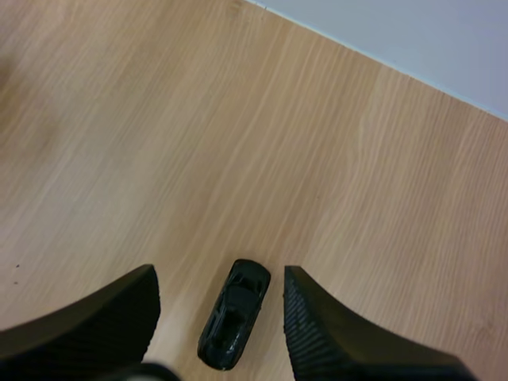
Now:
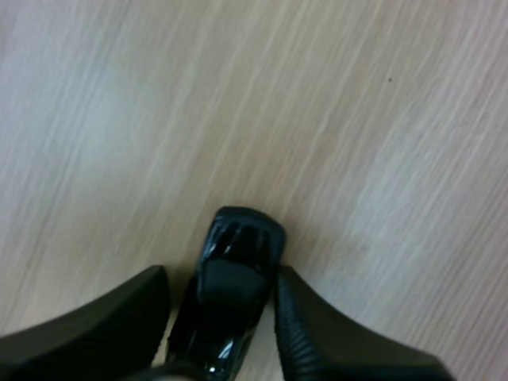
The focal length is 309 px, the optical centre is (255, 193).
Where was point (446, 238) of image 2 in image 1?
[355, 280]
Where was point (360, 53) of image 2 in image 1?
[303, 183]
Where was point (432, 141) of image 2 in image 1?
[342, 227]
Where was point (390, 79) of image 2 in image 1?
[318, 197]
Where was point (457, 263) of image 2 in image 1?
[363, 295]
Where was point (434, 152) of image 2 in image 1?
[344, 232]
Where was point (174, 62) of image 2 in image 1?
[210, 184]
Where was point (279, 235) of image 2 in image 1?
[263, 273]
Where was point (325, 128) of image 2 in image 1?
[287, 219]
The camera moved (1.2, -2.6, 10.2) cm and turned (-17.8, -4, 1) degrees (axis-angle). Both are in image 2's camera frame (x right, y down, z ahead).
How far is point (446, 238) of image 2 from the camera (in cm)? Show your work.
In image 1: (355, 280)
Lens distortion: small
Corrected for the turn = (355, 280) rotated by (17.8, 4, -1) degrees = (376, 181)
Disparity in x = 376 - 446 = -70 px
Pixels from centre = 376 - 255 = 121 px
Depth = (focal length × move right - pixels from centre × move ahead) / disparity = (309 × 1.2 - 121 × 10.2) / (-70) = (370.8 - 1234.2) / (-70) = -863.4 / (-70) = 12.3 cm
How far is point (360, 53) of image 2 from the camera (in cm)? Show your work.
In image 1: (303, 183)
Lens distortion: small
Corrected for the turn = (303, 183) rotated by (17.8, 4, -1) degrees = (328, 81)
Disparity in x = 328 - 360 = -32 px
Pixels from centre = 328 - 255 = 73 px
Depth = (focal length × move right - pixels from centre × move ahead) / disparity = (309 × 1.2 - 73 × 10.2) / (-32) = (370.8 - 744.6) / (-32) = -373.8 / (-32) = 11.7 cm
